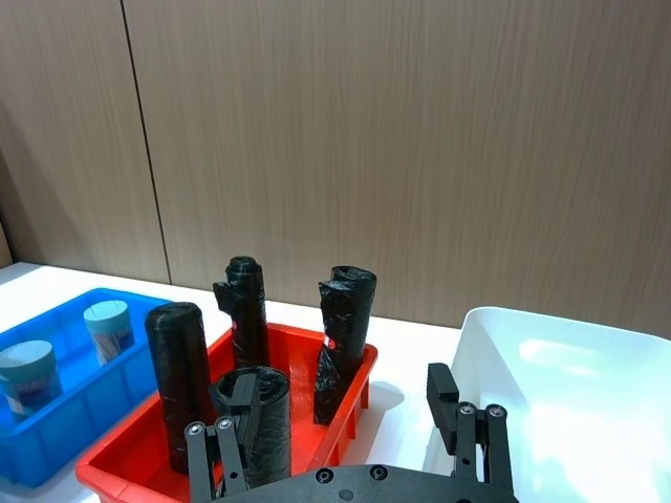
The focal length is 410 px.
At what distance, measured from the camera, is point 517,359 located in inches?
17.56

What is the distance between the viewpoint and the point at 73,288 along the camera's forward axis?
744 millimetres

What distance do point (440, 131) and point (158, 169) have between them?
17.80 inches

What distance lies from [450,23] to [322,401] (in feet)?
1.493

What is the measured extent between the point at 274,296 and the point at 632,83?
1.847ft

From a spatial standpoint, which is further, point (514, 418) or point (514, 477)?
point (514, 418)

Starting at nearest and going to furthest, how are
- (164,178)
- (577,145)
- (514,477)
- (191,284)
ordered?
(514,477) → (577,145) → (164,178) → (191,284)

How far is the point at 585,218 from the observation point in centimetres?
51.7

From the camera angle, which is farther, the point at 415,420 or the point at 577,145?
the point at 577,145

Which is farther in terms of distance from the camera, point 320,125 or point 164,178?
point 164,178

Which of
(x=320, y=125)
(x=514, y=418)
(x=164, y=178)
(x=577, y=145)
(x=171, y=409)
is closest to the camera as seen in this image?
(x=171, y=409)

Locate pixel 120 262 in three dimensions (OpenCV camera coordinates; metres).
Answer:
(-0.404, 0.020, 0.778)

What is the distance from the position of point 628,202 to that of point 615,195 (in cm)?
1.7

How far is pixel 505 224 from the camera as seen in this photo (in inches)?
21.60

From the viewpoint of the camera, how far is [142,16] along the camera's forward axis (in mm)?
590

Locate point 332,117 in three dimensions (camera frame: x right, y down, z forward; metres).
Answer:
(-0.001, -0.184, 0.566)

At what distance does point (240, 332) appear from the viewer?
45.6 cm

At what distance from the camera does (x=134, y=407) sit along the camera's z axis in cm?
46.5

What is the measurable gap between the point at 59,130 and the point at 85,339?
0.380 metres

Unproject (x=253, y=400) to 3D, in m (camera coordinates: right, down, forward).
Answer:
(-0.028, 0.053, 0.146)

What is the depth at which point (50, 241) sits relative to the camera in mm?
809

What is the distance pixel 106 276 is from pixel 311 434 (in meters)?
0.580

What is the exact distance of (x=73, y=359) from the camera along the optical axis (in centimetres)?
54.2
